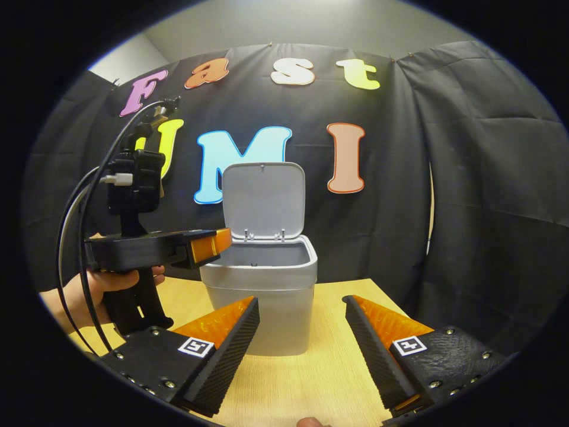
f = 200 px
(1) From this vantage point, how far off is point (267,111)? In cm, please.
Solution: 59.6 centimeters.
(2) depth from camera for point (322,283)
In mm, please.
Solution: 685 millimeters.
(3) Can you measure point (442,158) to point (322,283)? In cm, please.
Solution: 74.0 centimeters.
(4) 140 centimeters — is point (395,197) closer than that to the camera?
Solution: Yes.
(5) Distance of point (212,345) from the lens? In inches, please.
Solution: 2.6 inches.
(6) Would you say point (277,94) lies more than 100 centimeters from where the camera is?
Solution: No.
